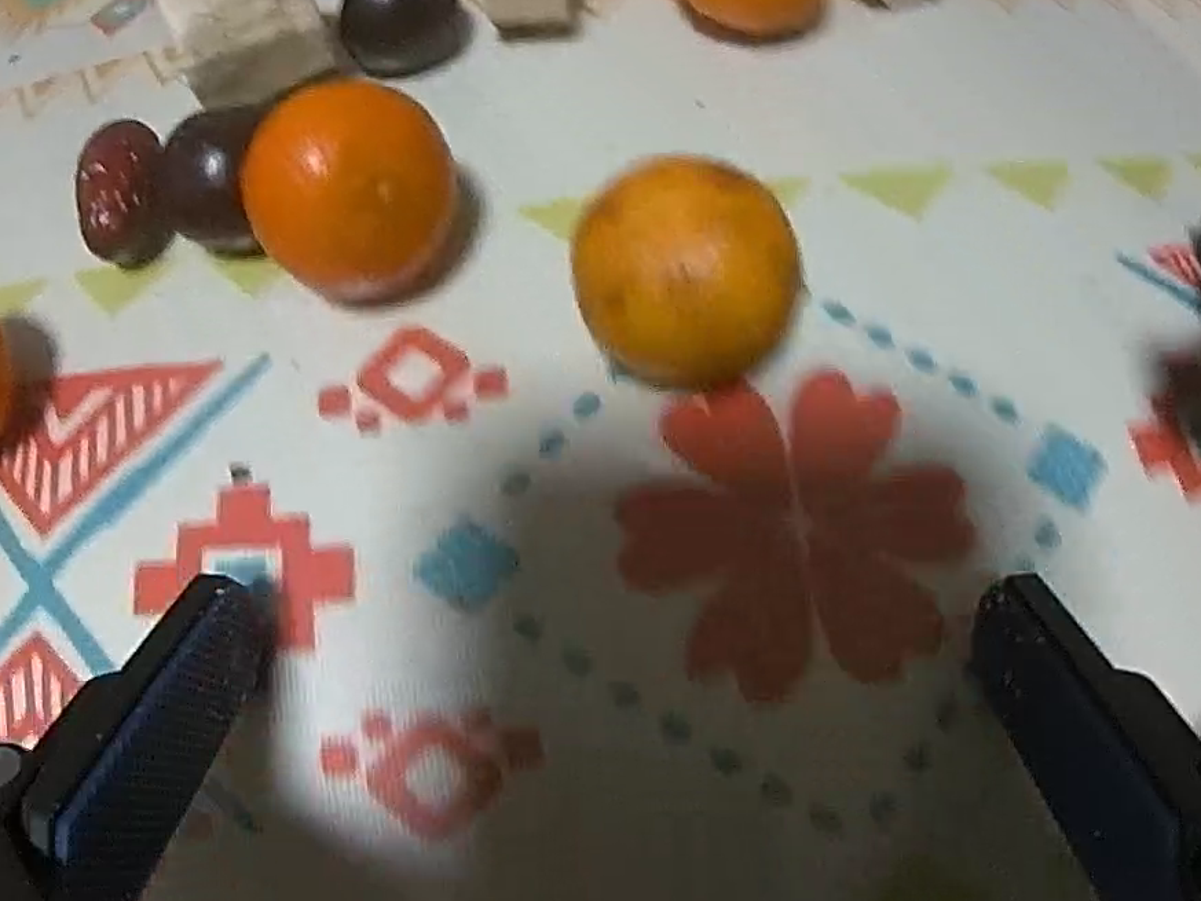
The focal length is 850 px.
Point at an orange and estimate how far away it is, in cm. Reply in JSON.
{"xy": [684, 252], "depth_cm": 11.0}
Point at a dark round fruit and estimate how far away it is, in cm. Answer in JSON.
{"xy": [402, 22], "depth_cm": 16.0}
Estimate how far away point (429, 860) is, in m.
0.10
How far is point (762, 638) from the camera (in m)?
0.11
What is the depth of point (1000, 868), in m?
0.09
